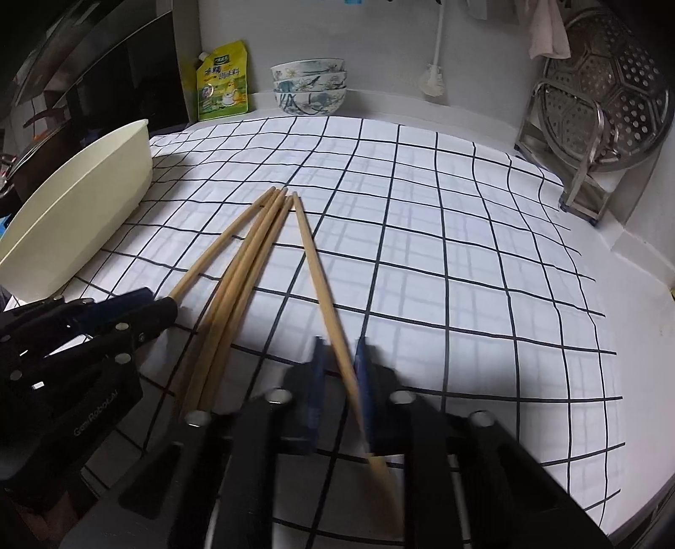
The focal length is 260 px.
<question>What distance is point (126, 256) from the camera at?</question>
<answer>6.6 in</answer>
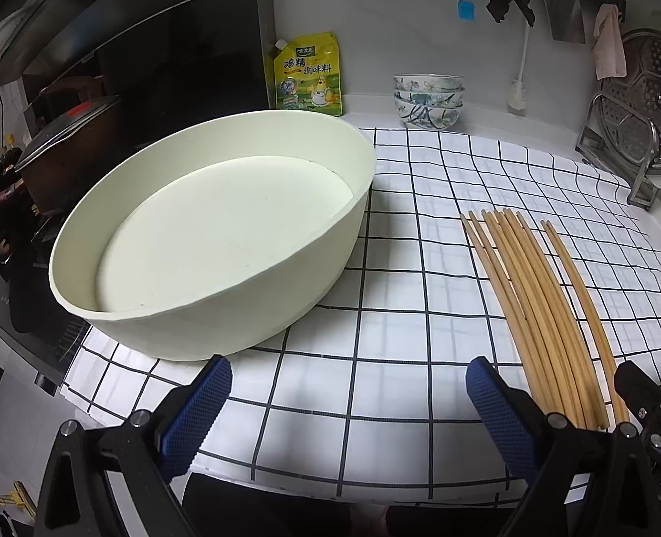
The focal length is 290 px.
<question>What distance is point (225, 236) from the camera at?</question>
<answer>9.3 in</answer>
